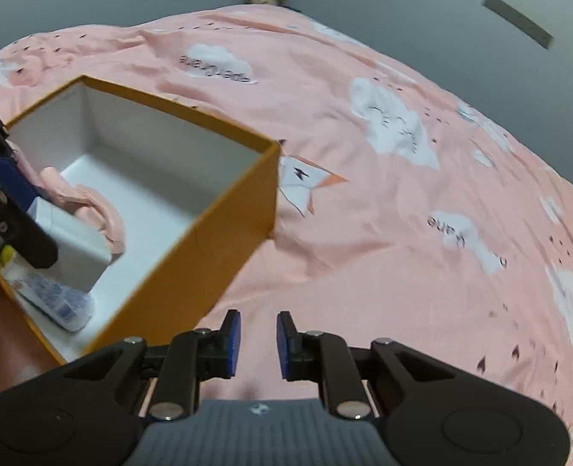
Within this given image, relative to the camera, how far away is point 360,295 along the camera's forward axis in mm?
260

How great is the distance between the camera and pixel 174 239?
311mm

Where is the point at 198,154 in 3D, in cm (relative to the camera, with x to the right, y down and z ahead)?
(-8.9, -8.1, 31.0)

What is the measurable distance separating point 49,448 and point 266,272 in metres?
0.27

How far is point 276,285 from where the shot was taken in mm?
280

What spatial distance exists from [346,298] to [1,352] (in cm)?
33.0

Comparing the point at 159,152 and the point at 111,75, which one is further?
the point at 111,75

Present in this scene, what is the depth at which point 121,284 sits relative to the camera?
0.27 meters

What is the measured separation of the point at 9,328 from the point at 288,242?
0.988 ft

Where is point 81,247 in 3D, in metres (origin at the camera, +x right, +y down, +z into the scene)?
(-0.134, 0.008, 0.177)

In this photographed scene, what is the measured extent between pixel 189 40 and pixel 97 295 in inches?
22.01

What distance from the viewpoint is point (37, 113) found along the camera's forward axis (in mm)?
283

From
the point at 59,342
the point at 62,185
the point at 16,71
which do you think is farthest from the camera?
the point at 16,71

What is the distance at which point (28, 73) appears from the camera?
414mm

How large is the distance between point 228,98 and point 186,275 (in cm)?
35.3

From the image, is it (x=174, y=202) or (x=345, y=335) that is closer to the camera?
(x=345, y=335)

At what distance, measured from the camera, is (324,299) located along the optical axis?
258 millimetres

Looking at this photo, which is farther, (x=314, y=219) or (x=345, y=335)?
(x=314, y=219)

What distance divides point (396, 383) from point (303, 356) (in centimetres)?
3.3

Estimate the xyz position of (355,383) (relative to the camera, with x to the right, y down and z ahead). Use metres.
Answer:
(0.016, 0.034, 0.066)

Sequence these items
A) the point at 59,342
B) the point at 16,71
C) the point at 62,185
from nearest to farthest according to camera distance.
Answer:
the point at 59,342
the point at 62,185
the point at 16,71

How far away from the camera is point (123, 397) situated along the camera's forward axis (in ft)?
0.19

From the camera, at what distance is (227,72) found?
1.739 ft
